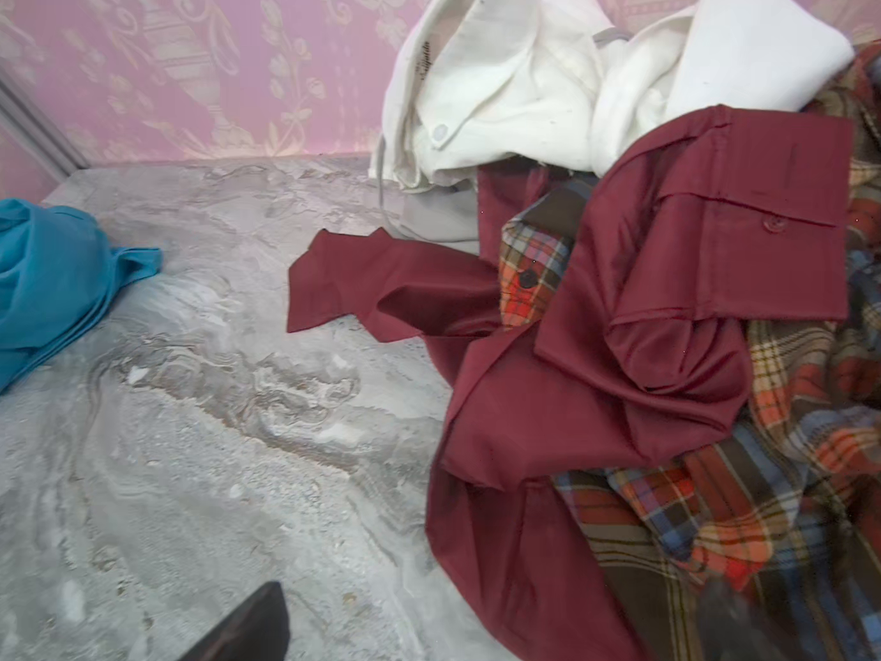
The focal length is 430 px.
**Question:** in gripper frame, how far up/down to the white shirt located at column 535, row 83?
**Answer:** up by 11.1 cm

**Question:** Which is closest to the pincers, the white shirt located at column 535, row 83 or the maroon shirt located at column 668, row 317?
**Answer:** the maroon shirt

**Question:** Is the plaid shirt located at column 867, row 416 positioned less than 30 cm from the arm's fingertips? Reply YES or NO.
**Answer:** YES

